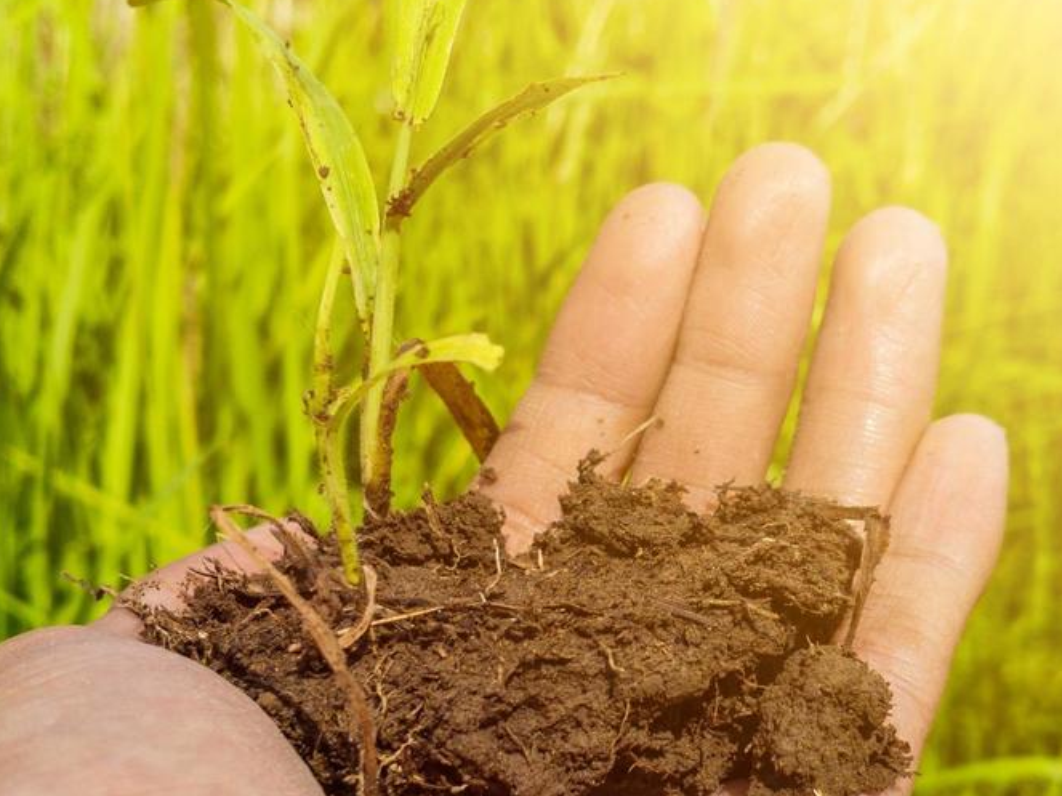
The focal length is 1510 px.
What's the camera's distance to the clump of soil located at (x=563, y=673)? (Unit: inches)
6.9 inches
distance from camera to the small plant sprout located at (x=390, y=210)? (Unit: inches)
6.7 inches
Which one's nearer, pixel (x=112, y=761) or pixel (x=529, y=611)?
pixel (x=112, y=761)
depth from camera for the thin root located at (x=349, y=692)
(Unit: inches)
6.4 inches
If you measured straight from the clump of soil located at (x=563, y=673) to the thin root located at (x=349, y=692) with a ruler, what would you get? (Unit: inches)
1.0 inches
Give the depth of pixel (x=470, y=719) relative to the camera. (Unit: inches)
6.6 inches
